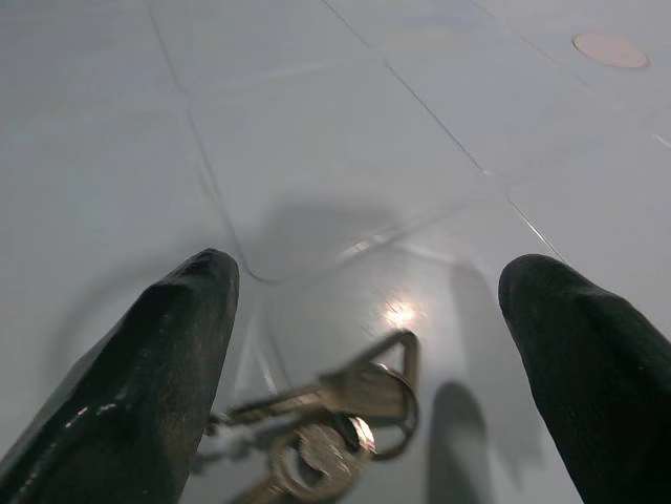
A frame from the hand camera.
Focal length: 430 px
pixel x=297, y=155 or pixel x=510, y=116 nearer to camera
pixel x=297, y=155
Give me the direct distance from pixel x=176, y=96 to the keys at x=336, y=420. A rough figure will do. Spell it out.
one hundred sixty-five millimetres
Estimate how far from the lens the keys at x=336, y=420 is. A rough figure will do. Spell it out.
one hundred eleven millimetres
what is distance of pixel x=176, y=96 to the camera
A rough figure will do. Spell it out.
two hundred millimetres
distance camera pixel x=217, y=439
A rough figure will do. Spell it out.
one hundred seven millimetres
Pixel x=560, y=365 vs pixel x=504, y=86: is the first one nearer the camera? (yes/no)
yes
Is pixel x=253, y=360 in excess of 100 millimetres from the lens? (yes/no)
yes
